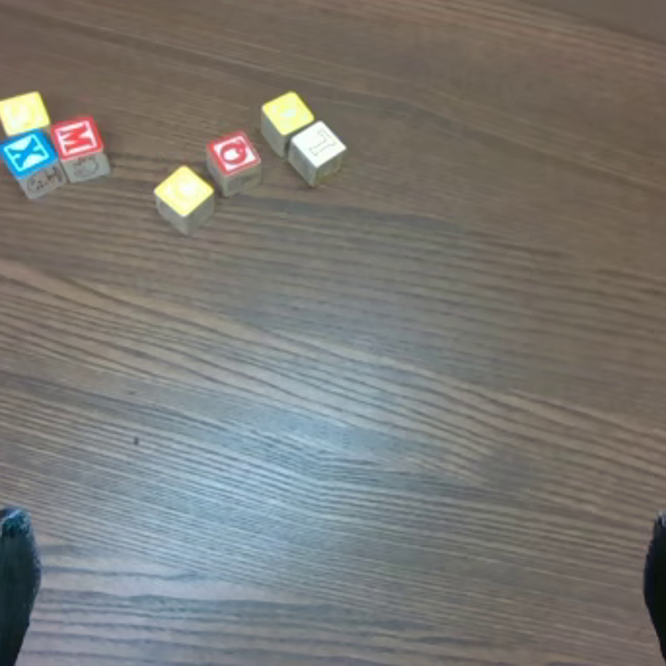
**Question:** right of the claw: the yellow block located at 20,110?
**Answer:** nope

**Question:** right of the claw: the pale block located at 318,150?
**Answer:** nope

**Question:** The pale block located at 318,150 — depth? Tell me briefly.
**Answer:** That's 45.9 centimetres.

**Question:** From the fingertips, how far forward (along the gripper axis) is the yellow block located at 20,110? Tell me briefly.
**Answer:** Still 38.4 centimetres.

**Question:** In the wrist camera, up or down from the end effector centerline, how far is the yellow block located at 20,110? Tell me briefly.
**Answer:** I'd say 1.8 centimetres up.

